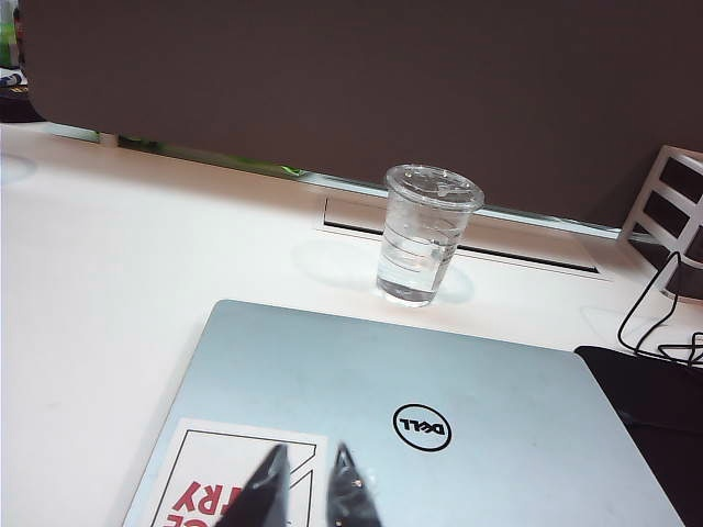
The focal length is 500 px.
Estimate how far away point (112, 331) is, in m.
0.384
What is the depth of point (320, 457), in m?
0.298
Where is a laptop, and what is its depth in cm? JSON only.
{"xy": [469, 430], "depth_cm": 34.1}
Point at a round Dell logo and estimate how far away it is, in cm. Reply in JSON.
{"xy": [421, 425], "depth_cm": 33.6}
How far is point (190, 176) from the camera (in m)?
0.672
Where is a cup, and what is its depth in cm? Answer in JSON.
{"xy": [433, 200], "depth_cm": 44.1}
